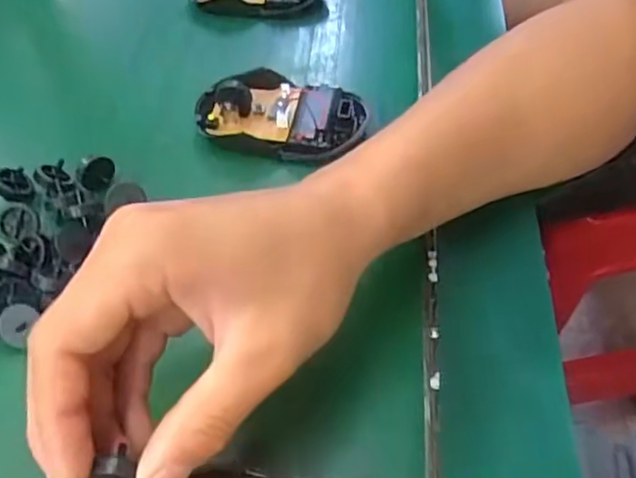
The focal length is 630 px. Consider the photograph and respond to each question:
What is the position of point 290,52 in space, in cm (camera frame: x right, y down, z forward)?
(-1.8, -12.1, 41.3)

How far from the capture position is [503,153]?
285mm

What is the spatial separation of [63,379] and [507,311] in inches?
7.56

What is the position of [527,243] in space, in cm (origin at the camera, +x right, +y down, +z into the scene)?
(10.1, 0.3, 31.1)

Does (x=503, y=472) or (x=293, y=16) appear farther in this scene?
(x=293, y=16)

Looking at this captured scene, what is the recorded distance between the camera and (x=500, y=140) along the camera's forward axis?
11.02 inches

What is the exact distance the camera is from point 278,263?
0.663 feet

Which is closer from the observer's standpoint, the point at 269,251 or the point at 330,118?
the point at 269,251

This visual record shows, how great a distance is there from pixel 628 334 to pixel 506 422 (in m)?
0.972

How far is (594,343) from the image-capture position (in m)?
1.123

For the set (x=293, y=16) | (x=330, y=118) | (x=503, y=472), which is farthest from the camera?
(x=293, y=16)

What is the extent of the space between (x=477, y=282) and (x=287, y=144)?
123 millimetres

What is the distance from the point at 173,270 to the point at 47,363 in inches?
1.78

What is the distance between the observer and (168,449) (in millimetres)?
192

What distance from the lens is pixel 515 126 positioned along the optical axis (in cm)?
28.5

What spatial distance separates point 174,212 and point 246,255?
0.085 ft

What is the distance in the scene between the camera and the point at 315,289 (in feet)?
0.684

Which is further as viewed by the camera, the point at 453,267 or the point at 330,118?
the point at 330,118

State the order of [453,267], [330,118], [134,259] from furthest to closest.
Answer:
[330,118]
[453,267]
[134,259]

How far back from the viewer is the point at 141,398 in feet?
0.740

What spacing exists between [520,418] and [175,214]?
17.0cm

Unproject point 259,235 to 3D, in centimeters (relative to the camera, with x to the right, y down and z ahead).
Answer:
(-1.9, -0.1, 20.3)

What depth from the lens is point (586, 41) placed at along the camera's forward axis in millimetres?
310
